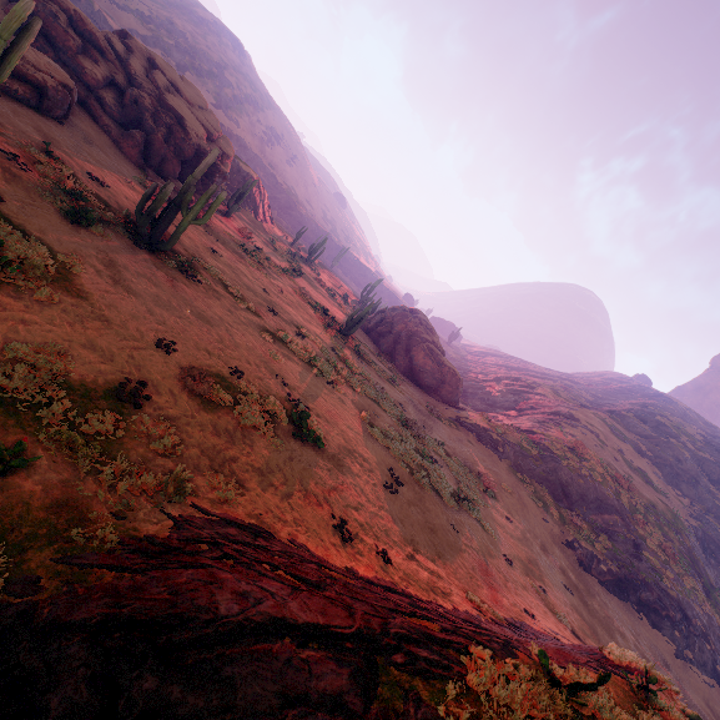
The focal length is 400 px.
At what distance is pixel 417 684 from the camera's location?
340 cm

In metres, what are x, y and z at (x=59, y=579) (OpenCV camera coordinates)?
(-2.95, 2.15, 3.94)

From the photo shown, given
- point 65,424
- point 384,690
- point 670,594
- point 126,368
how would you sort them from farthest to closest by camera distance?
point 670,594 > point 126,368 > point 65,424 > point 384,690

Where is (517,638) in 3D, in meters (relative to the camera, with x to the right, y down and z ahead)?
(3.47, 6.12, 8.91)

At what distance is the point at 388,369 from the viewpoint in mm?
30353

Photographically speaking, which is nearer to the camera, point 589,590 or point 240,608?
point 240,608

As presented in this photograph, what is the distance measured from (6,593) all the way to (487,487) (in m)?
23.3

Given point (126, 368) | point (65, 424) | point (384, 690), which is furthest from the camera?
point (126, 368)

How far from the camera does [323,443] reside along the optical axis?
10.8m

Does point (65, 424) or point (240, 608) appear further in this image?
point (65, 424)

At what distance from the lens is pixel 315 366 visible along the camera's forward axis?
55.8 ft

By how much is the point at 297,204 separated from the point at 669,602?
6795cm

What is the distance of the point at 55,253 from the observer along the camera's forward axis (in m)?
8.83

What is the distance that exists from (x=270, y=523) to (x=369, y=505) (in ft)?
14.6

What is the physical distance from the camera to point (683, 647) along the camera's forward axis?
2540 centimetres

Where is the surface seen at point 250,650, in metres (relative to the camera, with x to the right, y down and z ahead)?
(-0.89, 2.35, 3.27)

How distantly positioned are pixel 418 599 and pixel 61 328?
27.7 ft

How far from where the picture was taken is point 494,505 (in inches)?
856

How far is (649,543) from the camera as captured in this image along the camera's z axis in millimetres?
30734

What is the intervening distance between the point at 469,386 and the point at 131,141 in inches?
1912

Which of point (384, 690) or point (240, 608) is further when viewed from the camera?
point (240, 608)

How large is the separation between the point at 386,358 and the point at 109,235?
81.6 feet

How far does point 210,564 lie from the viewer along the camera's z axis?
170 inches
